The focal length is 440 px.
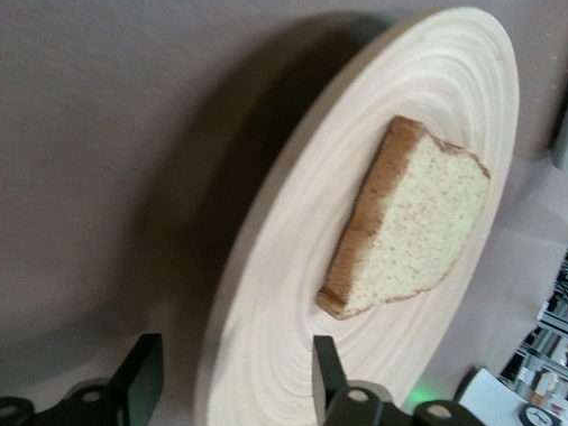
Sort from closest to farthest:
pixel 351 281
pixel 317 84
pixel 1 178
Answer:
pixel 1 178
pixel 317 84
pixel 351 281

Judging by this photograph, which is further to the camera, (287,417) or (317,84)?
(287,417)

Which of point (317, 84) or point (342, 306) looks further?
point (342, 306)

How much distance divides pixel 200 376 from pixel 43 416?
63 mm

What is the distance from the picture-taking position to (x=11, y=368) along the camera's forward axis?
5.65 inches

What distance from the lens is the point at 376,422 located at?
0.349 ft

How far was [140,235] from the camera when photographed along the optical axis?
0.539ft

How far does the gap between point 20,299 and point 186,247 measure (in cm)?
6.6

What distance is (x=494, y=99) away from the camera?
0.959ft

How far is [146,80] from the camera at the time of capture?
0.472 ft

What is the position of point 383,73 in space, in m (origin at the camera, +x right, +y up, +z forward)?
(0.042, 0.059, 0.186)

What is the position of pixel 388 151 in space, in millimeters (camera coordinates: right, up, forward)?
(56, 33, 235)

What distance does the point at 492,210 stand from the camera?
1.260ft

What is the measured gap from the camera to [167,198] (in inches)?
6.61

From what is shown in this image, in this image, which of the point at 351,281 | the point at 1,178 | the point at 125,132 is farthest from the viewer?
the point at 351,281

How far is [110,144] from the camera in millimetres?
143

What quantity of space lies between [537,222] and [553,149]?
176 mm

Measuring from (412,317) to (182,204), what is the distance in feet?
0.848

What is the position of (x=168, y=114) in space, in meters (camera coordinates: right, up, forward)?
(-0.042, 0.036, 0.155)

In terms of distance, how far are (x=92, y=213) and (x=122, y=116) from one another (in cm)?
3.5

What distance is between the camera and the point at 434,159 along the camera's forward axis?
0.253 m

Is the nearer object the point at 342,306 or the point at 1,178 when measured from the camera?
the point at 1,178

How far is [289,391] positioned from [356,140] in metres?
0.150
